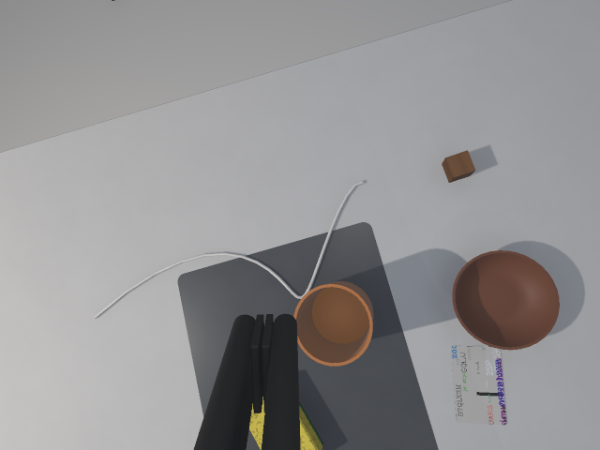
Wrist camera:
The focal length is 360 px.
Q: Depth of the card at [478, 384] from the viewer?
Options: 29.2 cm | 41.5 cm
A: 41.5 cm
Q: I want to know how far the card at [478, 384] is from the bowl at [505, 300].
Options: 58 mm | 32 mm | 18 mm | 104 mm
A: 104 mm
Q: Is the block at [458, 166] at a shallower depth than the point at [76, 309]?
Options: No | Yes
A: Yes
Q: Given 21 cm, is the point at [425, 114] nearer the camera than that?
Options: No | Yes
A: No
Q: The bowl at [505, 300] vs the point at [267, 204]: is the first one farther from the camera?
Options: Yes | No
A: No
